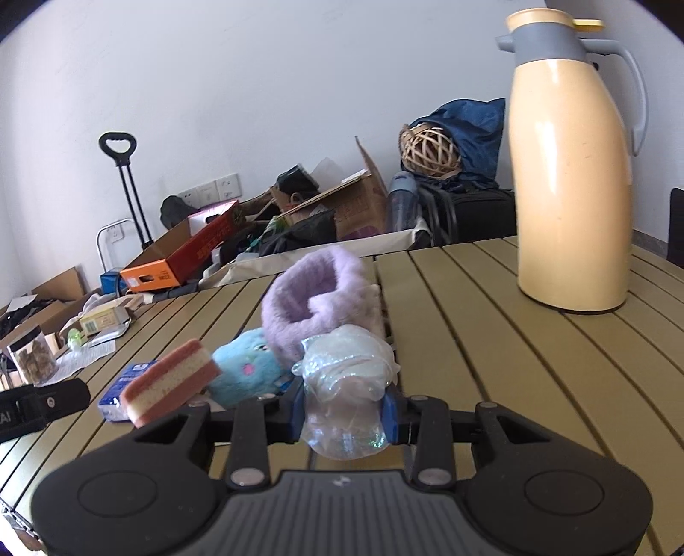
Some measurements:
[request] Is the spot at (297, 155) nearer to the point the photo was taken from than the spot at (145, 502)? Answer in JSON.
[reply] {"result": false}
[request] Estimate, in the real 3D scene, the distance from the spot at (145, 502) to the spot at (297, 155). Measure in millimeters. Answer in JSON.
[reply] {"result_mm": 1127}
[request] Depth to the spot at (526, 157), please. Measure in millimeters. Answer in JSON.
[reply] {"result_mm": 245}
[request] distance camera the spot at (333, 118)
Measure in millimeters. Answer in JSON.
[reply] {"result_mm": 949}
